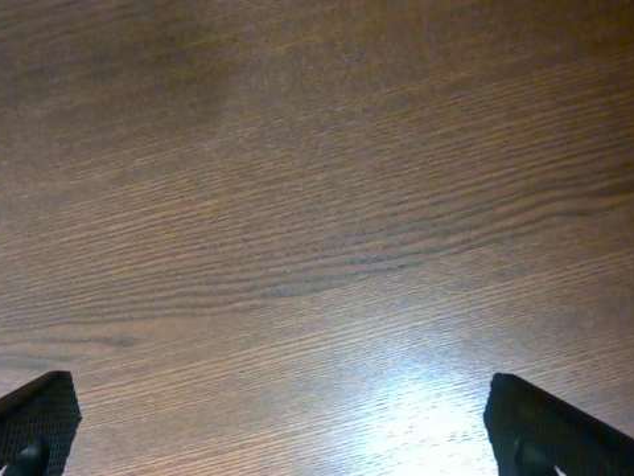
Give me the range from the camera to point x=267, y=422. Measure in millimeters. Answer: Maybe 244 mm.
If you measured straight from point x=127, y=353 to point x=579, y=50 with a ruler, what would you get? Measure in millimeters. Answer: My estimate is 305 mm.
Compute the norm of the vector from point x=267, y=422 to point x=457, y=69. Measure in millimeters. Answer: Looks like 226 mm.
How far does point x=254, y=372 lie from the point of view of this shot? Measure in millimeters. Answer: 241 mm or so.
Distance from point x=204, y=159 to point x=254, y=372? Measure in millimeters. Answer: Around 123 mm, point to point.
